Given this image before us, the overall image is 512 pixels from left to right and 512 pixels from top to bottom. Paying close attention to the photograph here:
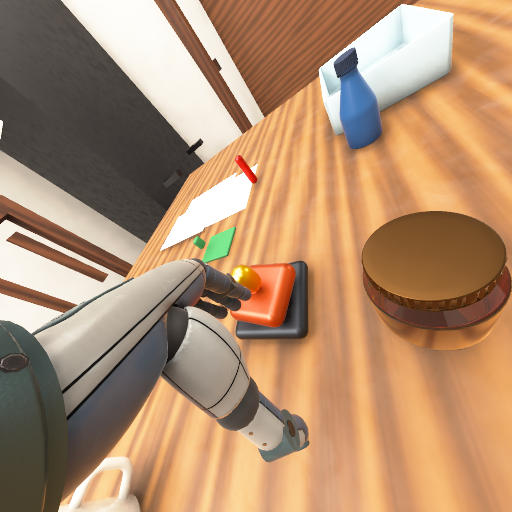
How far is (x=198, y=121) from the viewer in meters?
1.90

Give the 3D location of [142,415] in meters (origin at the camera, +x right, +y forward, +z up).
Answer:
(-0.187, 0.319, -0.262)

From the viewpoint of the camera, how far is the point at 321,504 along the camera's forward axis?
0.15m

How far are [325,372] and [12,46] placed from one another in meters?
2.12

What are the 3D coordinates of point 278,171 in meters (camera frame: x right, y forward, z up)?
(0.061, 0.525, 0.229)

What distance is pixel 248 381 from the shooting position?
0.286 ft

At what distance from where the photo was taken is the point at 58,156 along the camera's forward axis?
53.46 inches

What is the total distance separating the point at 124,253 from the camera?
2.25 metres

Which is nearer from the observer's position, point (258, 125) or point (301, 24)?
point (258, 125)

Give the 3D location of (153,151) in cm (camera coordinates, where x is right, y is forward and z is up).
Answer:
(-88.2, 166.6, 89.9)

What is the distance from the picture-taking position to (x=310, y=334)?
0.23 m

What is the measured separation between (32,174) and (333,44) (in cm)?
306.8

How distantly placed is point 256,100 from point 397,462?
2.92 meters

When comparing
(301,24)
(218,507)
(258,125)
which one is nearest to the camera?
(218,507)

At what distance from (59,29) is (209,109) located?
1.03 meters

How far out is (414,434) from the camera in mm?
145

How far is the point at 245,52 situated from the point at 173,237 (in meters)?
2.38

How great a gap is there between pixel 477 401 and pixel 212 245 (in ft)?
1.52

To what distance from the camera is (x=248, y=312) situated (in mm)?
243

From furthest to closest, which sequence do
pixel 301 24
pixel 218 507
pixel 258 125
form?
pixel 301 24
pixel 258 125
pixel 218 507

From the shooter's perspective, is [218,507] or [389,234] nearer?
[389,234]

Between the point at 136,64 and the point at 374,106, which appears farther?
the point at 136,64

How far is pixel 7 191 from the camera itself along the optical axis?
1.64 m
